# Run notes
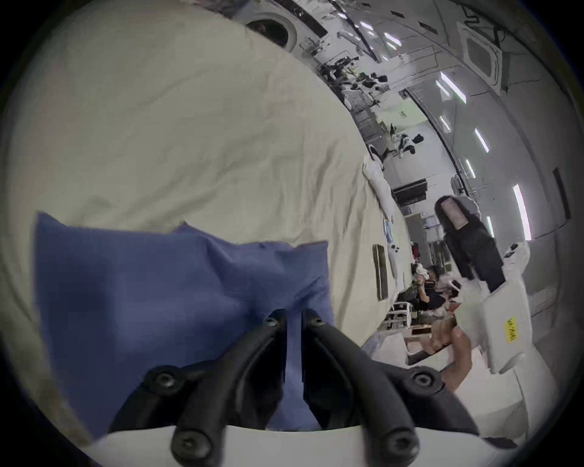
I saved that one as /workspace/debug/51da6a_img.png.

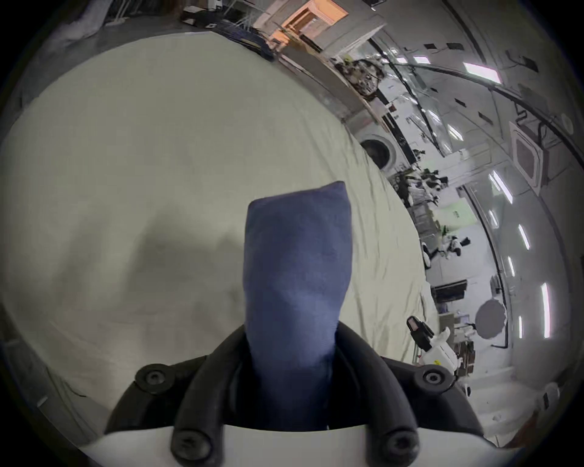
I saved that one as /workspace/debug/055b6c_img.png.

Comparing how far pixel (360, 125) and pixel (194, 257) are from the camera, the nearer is pixel (194, 257).
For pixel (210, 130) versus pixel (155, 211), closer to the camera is pixel (155, 211).
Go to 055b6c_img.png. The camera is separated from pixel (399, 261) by 678 millimeters.
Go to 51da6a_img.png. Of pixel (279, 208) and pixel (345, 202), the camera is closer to pixel (279, 208).
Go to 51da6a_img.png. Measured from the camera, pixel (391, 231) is 648 millimeters away.
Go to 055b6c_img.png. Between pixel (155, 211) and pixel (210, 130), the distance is 157 millimeters.
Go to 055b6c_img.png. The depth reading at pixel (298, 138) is 381 millimeters.
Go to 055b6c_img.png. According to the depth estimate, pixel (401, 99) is 4754 millimeters from the camera.
